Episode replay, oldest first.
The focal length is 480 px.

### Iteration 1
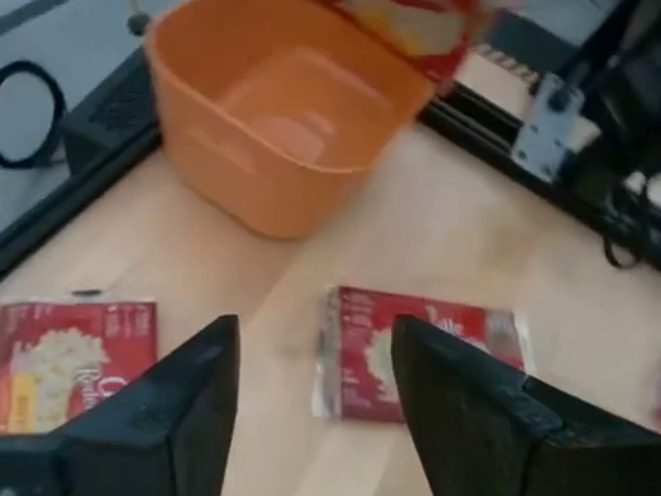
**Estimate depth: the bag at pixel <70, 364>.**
29.1 cm

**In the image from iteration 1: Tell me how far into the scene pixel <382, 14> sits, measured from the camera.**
41.3 cm

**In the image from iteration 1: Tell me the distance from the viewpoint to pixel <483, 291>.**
45.5 cm


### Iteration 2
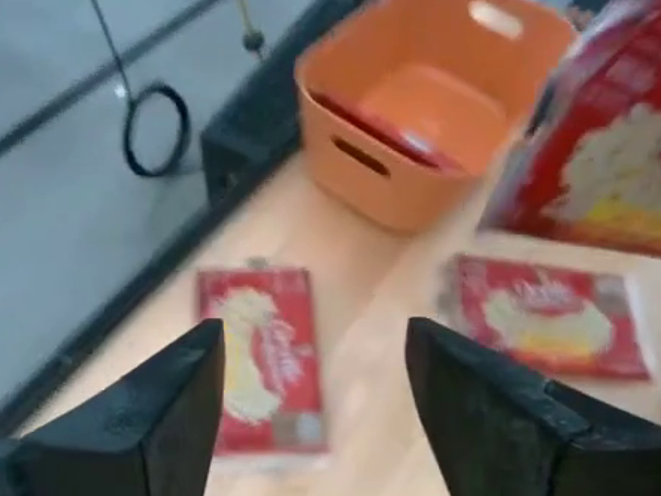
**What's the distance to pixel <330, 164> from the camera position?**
46.5 cm

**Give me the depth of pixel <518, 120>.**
57.5 cm


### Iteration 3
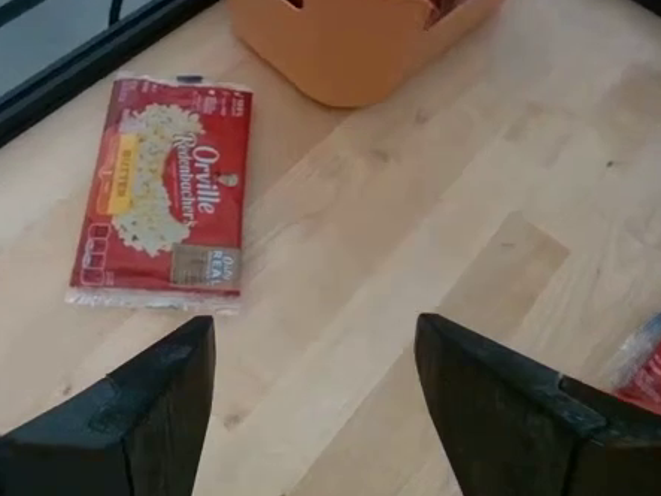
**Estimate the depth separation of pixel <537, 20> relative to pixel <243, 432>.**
18.9 cm

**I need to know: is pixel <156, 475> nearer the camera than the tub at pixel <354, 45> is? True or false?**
True

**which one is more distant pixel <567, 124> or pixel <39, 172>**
Pixel <567, 124>


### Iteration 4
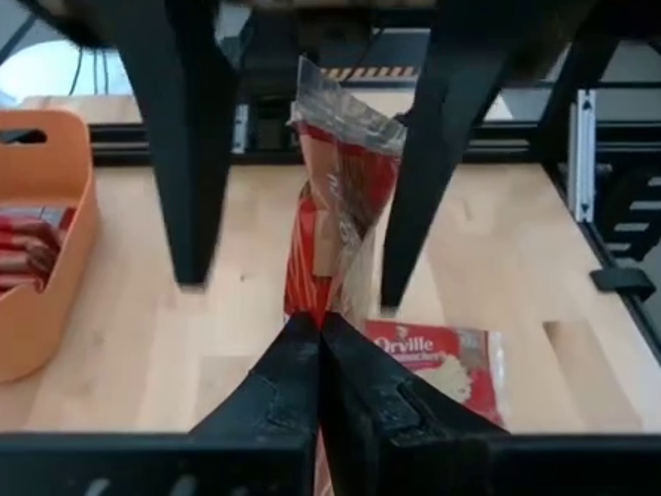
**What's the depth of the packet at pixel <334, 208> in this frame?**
11.2 cm

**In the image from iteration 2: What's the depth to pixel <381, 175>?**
42.8 cm


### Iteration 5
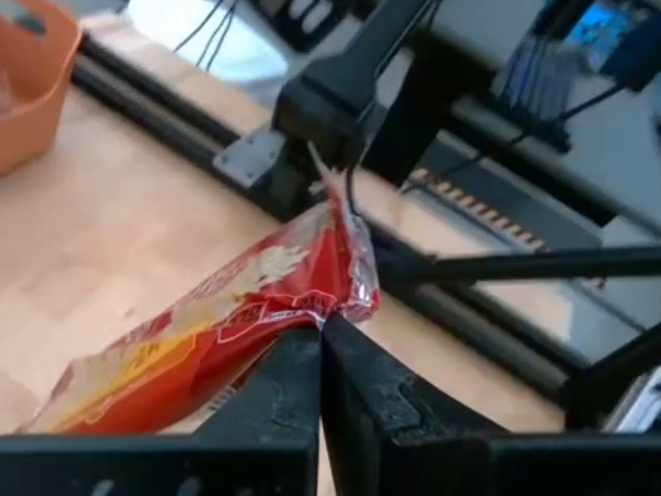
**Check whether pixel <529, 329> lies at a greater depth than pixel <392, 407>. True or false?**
True

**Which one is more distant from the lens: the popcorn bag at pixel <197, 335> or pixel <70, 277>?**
Pixel <70, 277>


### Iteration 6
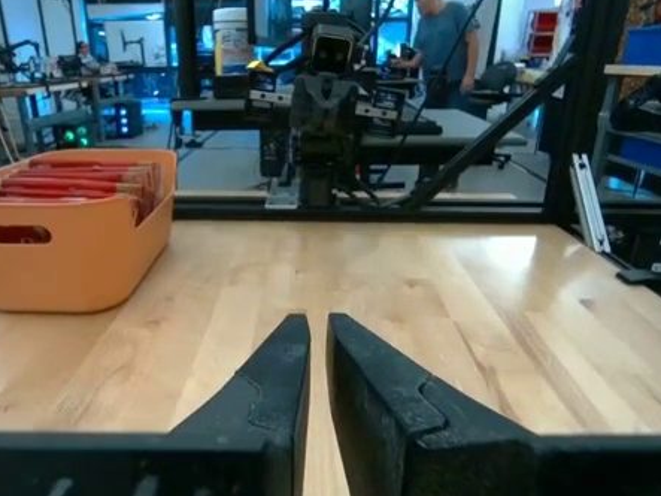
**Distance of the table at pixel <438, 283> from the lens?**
55.8 cm

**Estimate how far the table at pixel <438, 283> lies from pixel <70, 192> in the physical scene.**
41.4 cm

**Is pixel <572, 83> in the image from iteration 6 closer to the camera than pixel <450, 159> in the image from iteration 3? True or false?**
False

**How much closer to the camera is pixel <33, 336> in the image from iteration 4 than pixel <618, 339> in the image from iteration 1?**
10.6 cm

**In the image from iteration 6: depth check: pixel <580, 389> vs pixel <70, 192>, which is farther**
Pixel <70, 192>

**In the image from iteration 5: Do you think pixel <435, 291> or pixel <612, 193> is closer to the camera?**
Pixel <435, 291>

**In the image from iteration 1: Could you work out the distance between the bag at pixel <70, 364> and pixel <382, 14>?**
36.2 cm

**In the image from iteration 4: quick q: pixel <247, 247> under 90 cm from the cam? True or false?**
True

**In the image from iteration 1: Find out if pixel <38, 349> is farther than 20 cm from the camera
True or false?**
True

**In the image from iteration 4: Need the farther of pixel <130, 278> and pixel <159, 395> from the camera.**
Pixel <130, 278>

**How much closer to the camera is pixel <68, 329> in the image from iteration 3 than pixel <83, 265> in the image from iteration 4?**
19.7 cm

